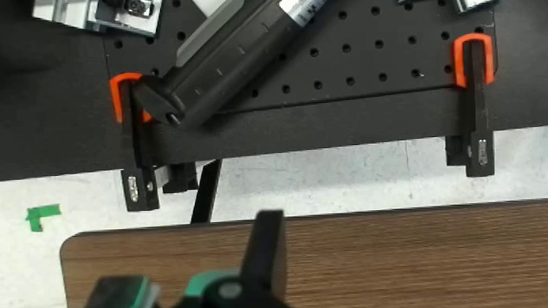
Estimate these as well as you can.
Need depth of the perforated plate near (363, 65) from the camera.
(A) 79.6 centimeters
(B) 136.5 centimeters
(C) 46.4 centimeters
C
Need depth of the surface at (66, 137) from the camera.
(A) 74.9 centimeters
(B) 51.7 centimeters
B
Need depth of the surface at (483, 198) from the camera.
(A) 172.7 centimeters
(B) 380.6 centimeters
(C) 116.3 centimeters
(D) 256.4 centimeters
C
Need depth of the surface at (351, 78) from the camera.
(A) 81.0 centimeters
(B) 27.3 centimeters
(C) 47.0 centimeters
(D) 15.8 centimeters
C
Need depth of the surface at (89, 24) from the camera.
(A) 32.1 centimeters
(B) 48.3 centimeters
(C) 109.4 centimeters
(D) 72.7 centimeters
B
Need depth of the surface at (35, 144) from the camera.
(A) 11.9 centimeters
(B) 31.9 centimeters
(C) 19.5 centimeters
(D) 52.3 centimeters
D
